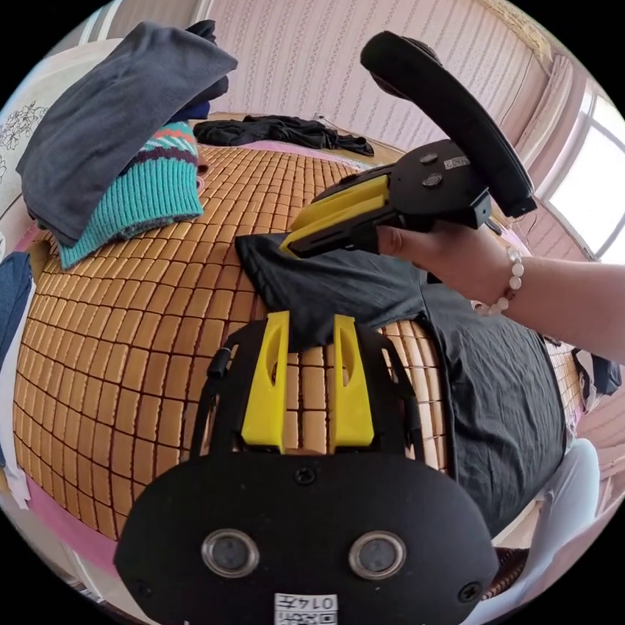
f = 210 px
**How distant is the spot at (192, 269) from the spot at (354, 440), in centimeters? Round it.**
26 centimeters

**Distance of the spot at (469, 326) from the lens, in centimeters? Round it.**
30 centimeters

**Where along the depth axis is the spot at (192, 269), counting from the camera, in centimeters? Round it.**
23 centimeters

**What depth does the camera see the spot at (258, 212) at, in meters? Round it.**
0.33 meters

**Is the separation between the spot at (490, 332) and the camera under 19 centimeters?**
no

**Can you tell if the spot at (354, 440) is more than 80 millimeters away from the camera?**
no

